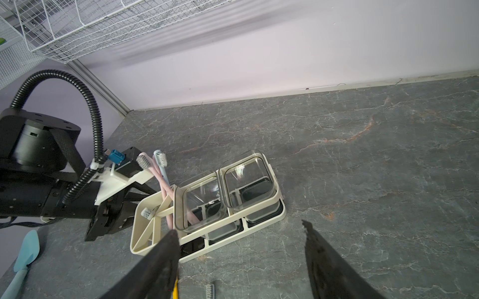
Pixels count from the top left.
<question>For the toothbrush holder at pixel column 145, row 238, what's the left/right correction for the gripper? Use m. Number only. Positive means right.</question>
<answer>-0.149</answer>
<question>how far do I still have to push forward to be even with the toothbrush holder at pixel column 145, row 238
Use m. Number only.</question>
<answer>0.108</answer>
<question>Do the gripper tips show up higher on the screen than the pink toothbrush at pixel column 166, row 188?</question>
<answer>no</answer>
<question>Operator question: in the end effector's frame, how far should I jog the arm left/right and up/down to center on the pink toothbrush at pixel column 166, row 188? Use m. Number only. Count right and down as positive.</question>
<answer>(-0.120, 0.088)</answer>
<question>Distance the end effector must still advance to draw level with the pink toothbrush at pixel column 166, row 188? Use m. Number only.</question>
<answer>0.146</answer>
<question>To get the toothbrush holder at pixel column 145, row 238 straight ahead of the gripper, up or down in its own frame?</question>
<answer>down</answer>
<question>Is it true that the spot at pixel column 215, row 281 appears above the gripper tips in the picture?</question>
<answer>no</answer>
